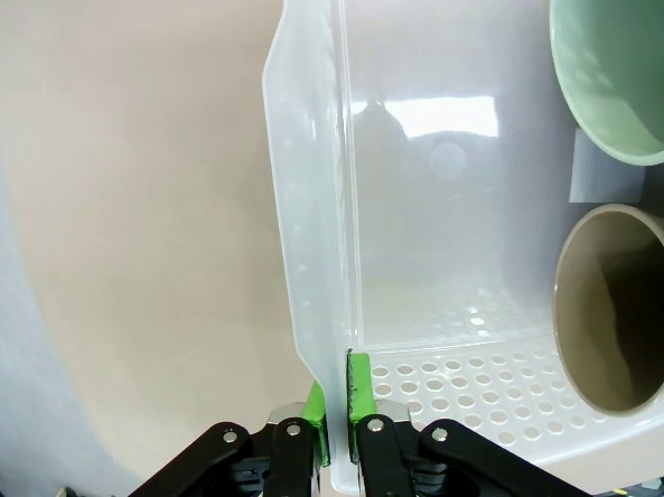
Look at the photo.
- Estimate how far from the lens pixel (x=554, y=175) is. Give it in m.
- ~0.176 metres.
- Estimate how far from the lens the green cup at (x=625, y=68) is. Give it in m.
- ~0.137 metres.
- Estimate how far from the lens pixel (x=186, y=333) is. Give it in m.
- ~0.244 metres.
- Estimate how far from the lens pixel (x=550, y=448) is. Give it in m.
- ~0.141 metres.
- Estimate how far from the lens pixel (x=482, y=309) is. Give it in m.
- ~0.204 metres.
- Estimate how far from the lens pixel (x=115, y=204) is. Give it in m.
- ~0.214 metres.
